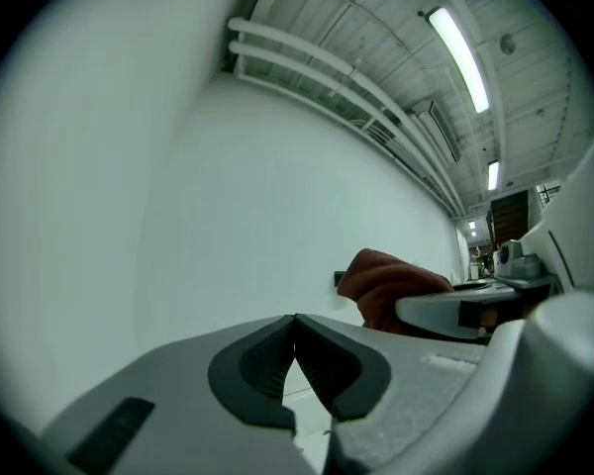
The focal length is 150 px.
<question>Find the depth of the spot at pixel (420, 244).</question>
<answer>approx. 163.8 centimetres</answer>
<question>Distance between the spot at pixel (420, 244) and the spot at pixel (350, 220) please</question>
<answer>approx. 135.6 centimetres</answer>
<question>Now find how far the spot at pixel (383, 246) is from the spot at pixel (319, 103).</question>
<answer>approx. 163.9 centimetres</answer>
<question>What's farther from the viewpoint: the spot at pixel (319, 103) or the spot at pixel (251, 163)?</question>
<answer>the spot at pixel (319, 103)</answer>
